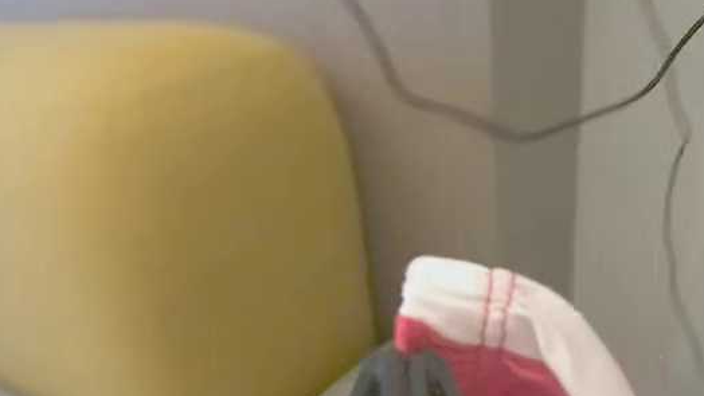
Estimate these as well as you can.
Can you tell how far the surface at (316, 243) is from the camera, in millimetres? 714 millimetres
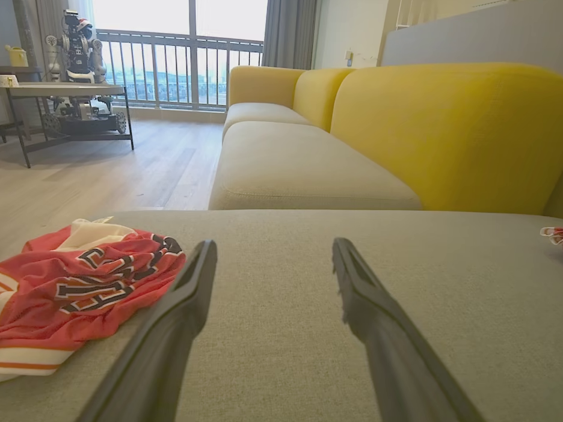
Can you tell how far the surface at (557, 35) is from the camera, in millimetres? 795 millimetres
